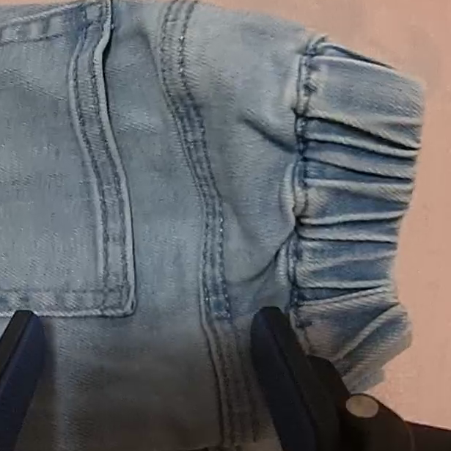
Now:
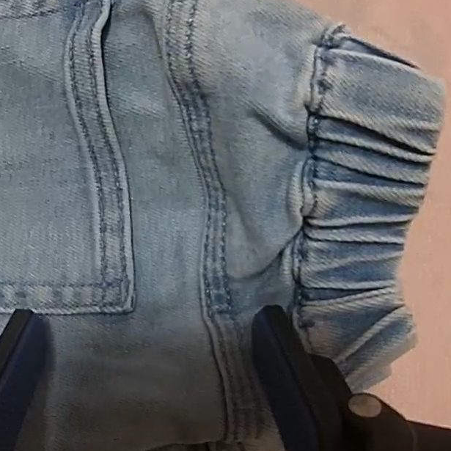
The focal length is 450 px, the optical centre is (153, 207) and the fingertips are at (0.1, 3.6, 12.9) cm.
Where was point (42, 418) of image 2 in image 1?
[43, 420]
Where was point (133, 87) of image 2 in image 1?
[132, 104]
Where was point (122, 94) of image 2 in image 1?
[122, 111]
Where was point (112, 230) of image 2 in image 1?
[114, 240]
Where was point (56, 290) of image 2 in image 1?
[58, 295]
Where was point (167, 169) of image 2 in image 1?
[165, 181]
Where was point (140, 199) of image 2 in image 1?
[141, 211]
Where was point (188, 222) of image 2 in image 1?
[187, 231]
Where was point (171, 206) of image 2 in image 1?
[170, 216]
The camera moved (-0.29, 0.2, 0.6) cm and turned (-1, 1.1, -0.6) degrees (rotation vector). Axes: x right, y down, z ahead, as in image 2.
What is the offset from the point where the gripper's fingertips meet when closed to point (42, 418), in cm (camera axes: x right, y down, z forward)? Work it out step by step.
In image 1: (43, 420)
Lens distortion: too large to triangulate
Depth by eye: about 11.0 cm
Right of the camera: about -3.0 cm
Down from the camera: about 5.7 cm
From the fingertips = (right, down, depth) - fingertips = (-3.0, 5.7, 11.0) - (0.1, 3.6, 12.9) = (-3.1, 2.1, -1.9) cm
Between the fingers? maybe
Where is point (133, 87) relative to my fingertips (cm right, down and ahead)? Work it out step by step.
In image 1: (132, 104)
Lens distortion: too large to triangulate
Depth by eye: about 11.3 cm
Right of the camera = (x - centre x) * depth / focal length = (133 - 153) * 11.3 / 450 = -0.5 cm
Down from the camera = (y - centre y) * depth / focal length = (87 - 207) * 11.3 / 450 = -3.0 cm
From the fingertips = (right, down, depth) - fingertips = (-0.5, -3.0, 11.3) - (0.1, 3.6, 12.9) = (-0.6, -6.6, -1.6) cm
Between the fingers? no
